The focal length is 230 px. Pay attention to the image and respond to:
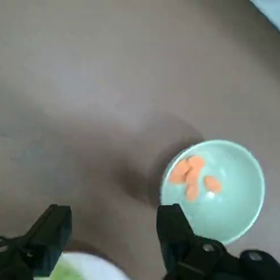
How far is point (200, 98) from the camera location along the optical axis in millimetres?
297

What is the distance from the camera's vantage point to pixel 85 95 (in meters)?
0.272

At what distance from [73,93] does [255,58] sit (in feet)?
0.789

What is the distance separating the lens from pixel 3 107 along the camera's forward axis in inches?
10.13

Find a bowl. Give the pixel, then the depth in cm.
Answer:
(233,219), 28.3 cm

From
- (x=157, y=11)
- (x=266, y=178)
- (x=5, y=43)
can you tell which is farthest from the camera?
(x=266, y=178)

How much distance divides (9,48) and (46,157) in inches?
5.27

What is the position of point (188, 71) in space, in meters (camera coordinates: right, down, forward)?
(0.061, -0.087, 0.291)

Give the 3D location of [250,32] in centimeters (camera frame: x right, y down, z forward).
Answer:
(14.4, -14.0, 30.0)

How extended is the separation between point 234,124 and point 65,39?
0.240 m

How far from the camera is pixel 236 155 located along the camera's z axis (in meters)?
0.276

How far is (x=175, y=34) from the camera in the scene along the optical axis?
28.4cm

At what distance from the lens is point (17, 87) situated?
25.8 centimetres

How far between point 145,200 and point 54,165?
12.4 centimetres

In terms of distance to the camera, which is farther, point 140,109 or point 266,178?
point 266,178

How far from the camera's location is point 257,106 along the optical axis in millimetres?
311

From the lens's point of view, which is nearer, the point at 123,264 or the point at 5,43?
the point at 5,43

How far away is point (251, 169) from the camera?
0.891 feet
